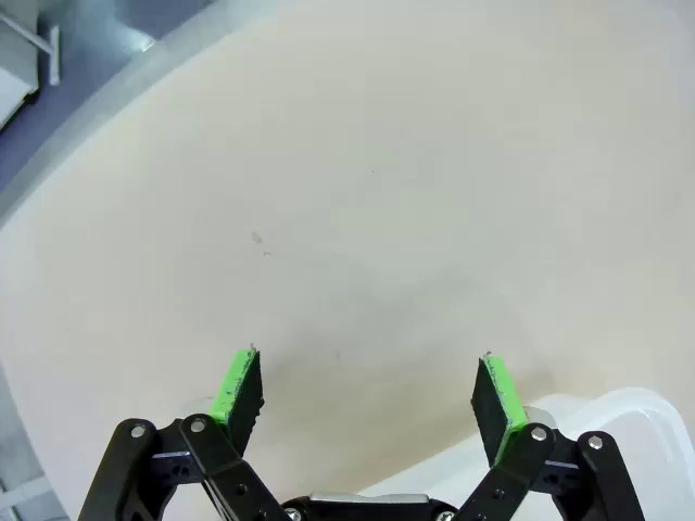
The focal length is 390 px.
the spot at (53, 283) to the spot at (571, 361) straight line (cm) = 40.7
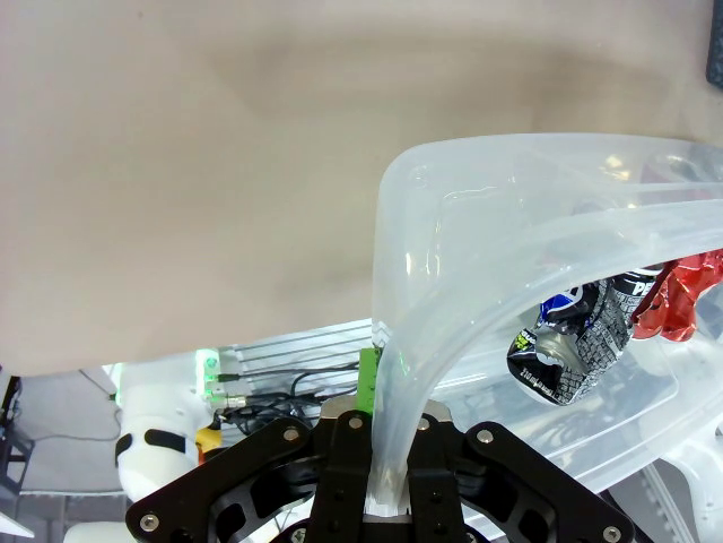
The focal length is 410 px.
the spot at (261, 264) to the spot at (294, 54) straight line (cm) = 18.9
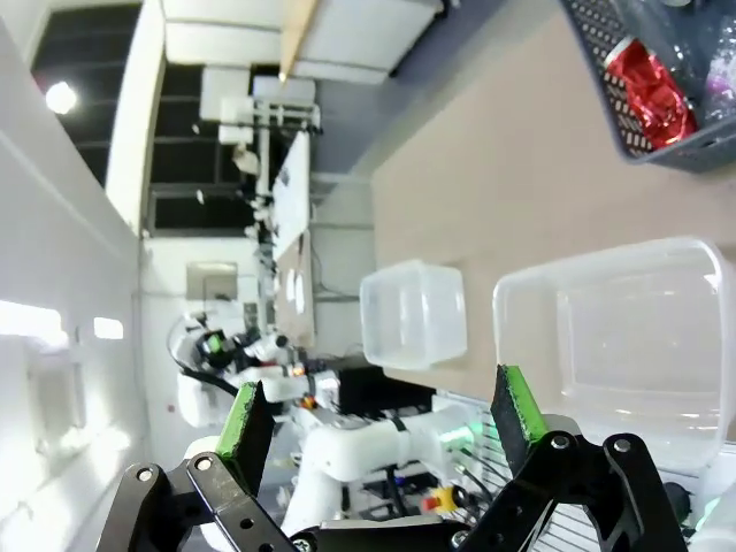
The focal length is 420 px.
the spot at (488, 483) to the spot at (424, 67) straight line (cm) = 245.2
